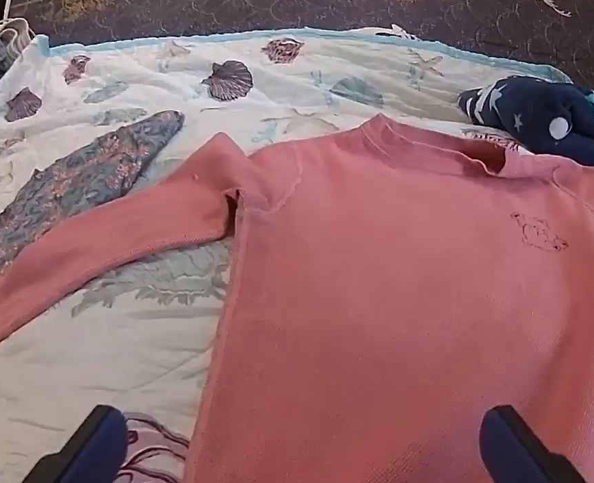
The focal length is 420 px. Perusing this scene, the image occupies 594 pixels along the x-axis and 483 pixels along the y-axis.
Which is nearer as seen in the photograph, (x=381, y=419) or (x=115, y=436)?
(x=115, y=436)

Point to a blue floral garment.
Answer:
[74,202]

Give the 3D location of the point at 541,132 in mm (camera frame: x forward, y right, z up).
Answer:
(471, 313, 151)

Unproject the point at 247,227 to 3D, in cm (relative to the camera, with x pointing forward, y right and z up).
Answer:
(31.0, -3.6, 1.0)

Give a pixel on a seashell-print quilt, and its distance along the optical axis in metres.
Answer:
(60, 360), 0.225 metres

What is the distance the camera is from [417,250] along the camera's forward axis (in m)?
0.304

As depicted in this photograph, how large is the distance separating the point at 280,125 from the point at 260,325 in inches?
13.34

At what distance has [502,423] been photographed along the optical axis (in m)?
0.091

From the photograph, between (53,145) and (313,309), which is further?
(53,145)

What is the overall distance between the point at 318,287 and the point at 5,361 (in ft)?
0.759

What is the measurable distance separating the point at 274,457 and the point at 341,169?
28.6 cm

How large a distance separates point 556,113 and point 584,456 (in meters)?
0.443

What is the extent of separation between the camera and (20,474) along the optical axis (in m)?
0.158

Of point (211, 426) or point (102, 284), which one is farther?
point (102, 284)

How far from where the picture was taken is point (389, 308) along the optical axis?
255 millimetres

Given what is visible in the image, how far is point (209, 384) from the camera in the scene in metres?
0.201

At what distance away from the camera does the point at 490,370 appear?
21.2cm

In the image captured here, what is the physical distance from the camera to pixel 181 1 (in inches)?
40.36

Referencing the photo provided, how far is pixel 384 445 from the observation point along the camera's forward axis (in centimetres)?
17.4
